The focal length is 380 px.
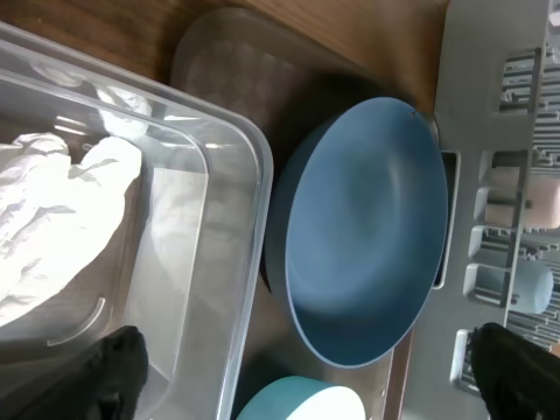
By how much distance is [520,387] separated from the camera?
7.3 cm

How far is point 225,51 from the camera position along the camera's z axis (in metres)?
0.232

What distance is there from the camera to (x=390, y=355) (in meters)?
0.404

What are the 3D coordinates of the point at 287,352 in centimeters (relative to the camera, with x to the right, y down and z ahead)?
(0.6, 11.4, 30.1)

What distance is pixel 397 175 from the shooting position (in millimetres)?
341

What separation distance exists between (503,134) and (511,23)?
110mm

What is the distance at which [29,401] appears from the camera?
0.203 ft

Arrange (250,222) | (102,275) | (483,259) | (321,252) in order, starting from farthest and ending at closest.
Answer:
(483,259)
(321,252)
(102,275)
(250,222)

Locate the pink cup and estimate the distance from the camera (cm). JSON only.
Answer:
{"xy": [543, 202], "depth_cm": 39.7}

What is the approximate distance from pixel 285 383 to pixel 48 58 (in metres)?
0.260

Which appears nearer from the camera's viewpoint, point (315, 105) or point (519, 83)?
point (315, 105)

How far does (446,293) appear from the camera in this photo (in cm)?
39.2

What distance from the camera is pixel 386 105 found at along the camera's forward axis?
10.54 inches

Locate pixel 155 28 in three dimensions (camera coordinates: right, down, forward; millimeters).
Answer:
(-66, -97, 207)

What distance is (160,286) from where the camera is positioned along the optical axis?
0.182 metres

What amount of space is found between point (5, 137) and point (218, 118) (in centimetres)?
10.2

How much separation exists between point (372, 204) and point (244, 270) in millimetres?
221
